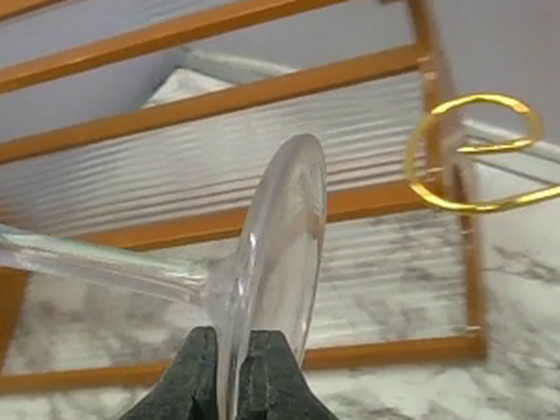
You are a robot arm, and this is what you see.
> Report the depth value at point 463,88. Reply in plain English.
Measured from the camera, point 463,88 is 0.664 metres away.
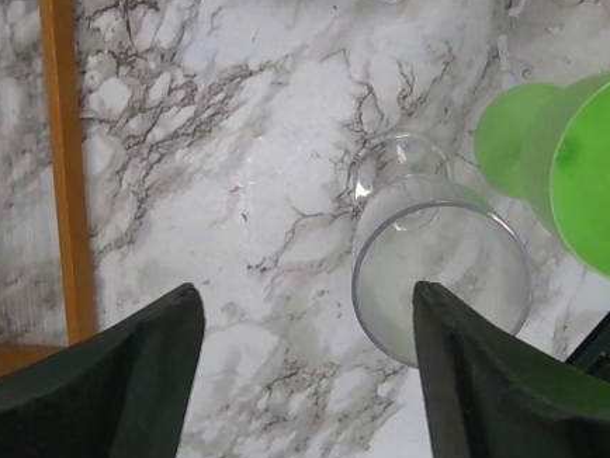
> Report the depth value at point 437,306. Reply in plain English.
Measured from the camera, point 437,306 is 0.123 metres away.
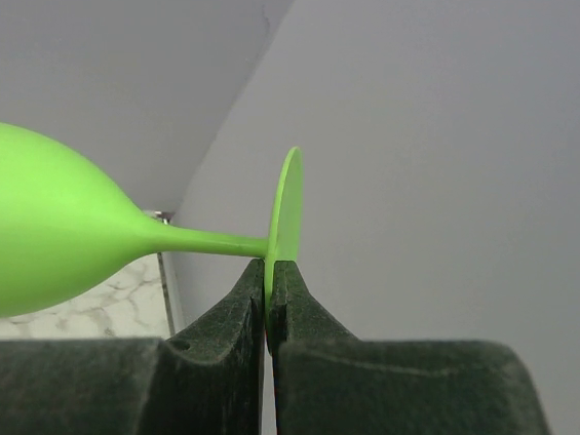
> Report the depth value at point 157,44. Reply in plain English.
Measured from the camera, point 157,44 is 0.469 metres away.
